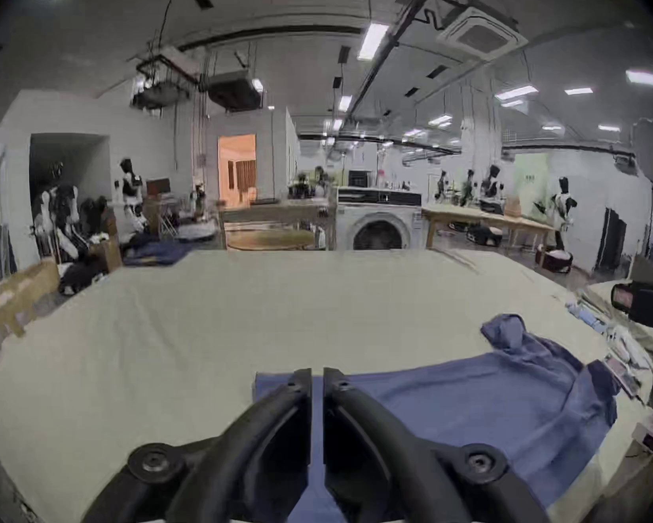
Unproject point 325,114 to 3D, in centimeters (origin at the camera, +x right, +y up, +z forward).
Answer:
(4.7, 557.2, 744.0)

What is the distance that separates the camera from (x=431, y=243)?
5.140ft

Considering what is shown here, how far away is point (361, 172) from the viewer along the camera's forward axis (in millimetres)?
7897

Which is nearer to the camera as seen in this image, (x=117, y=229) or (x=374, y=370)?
(x=374, y=370)

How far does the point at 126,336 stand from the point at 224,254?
0.64 metres

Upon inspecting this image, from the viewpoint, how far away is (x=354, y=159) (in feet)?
25.46

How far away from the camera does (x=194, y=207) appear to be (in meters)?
3.24

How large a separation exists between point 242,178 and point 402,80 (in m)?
6.95

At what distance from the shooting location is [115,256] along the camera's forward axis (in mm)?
2097

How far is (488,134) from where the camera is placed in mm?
4890

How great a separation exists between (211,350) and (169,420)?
16.8 centimetres

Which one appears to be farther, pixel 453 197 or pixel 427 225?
pixel 453 197

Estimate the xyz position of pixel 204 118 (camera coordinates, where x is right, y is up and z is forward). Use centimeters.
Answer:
(-339.3, 411.2, 495.8)

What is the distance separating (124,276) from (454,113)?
28.462 feet

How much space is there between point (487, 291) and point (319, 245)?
128.7cm

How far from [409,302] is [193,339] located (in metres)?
0.53

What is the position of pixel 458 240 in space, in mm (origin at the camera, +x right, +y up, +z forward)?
(2654, 444, 4069)

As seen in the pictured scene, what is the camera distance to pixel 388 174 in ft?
25.49

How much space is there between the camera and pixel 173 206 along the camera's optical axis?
387.5 cm

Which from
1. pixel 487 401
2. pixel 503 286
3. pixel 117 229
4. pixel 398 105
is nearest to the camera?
pixel 487 401

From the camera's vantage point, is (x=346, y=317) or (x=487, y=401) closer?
(x=487, y=401)

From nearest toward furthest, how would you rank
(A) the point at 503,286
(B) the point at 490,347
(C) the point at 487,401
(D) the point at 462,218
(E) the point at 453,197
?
(C) the point at 487,401, (B) the point at 490,347, (A) the point at 503,286, (D) the point at 462,218, (E) the point at 453,197

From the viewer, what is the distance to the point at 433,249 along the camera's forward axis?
107.4 centimetres
